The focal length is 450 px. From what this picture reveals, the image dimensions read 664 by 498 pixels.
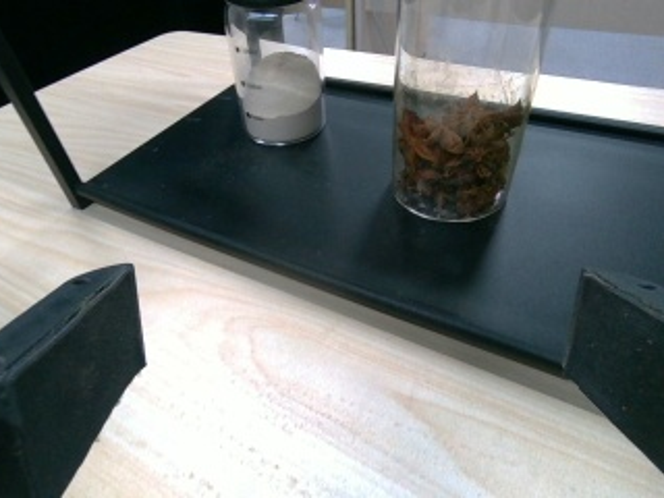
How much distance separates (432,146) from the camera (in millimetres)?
218

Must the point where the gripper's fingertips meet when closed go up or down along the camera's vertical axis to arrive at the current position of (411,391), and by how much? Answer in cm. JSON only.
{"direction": "down", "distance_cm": 5.0}

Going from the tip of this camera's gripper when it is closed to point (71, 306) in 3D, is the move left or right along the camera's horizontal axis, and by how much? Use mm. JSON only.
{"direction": "left", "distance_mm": 45}

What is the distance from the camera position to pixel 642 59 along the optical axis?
1937 mm

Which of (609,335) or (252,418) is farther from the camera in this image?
(252,418)

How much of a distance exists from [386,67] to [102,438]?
0.379 metres

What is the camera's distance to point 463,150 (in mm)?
214

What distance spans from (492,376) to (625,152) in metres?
0.184

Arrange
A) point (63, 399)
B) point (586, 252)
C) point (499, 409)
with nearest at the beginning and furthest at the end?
1. point (63, 399)
2. point (499, 409)
3. point (586, 252)

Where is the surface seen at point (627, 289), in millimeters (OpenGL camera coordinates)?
(53, -7, -83)

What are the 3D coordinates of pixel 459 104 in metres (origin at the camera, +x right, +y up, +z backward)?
(0.056, 0.063, -0.201)

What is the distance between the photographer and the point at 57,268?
0.241 metres

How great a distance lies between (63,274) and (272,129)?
0.506 ft

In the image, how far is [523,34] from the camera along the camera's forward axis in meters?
0.182

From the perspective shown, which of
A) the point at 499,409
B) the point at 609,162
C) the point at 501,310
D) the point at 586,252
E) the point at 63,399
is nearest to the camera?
the point at 63,399

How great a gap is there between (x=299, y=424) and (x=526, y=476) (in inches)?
3.17

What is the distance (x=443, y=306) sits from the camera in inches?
7.96

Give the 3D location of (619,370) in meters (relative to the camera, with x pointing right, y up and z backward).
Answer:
(0.051, -0.022, -0.082)

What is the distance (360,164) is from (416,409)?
0.161 m

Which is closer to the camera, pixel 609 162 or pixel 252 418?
pixel 252 418

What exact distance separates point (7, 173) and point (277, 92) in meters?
0.213

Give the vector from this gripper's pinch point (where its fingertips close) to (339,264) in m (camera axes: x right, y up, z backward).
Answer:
(0.000, -0.001, -0.112)

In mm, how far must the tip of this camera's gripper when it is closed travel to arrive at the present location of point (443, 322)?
91

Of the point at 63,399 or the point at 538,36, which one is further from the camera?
the point at 538,36

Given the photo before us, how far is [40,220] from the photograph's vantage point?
273mm

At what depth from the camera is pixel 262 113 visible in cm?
29.0

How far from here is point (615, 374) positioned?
8.3 centimetres
